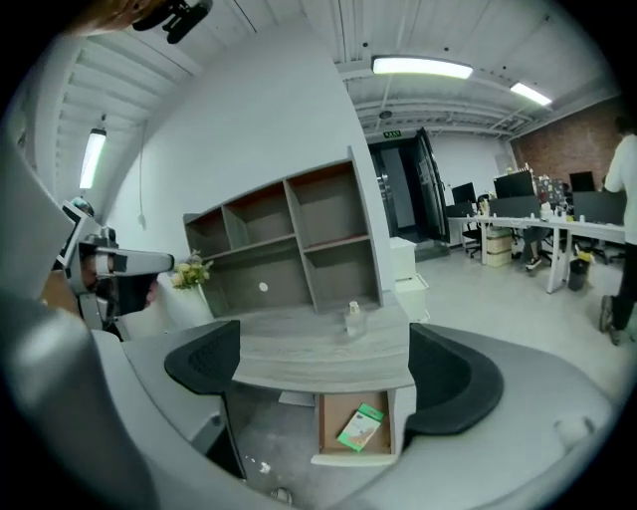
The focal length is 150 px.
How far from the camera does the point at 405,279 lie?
102.4cm

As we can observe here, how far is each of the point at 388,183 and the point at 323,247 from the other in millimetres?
3396

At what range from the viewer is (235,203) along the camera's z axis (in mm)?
599

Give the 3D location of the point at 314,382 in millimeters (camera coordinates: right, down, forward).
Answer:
(-16, 305, 287)

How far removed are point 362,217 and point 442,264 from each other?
2.650m

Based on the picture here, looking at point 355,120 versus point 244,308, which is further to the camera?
point 244,308

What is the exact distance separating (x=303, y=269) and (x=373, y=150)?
3561 millimetres

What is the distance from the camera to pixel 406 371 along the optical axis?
25.5cm

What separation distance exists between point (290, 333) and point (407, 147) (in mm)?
4127

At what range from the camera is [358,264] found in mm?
642

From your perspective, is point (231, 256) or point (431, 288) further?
point (431, 288)

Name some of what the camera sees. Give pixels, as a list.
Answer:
- green box [362,426]

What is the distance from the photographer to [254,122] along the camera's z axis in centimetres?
59.4

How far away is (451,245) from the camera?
274.4 centimetres

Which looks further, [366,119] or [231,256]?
[366,119]

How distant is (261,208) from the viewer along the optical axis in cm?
66.9

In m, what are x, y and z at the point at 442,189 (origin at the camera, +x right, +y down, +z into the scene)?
(2.225, -1.146, 2.208)

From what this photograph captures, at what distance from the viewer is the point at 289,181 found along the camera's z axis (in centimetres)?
52.3
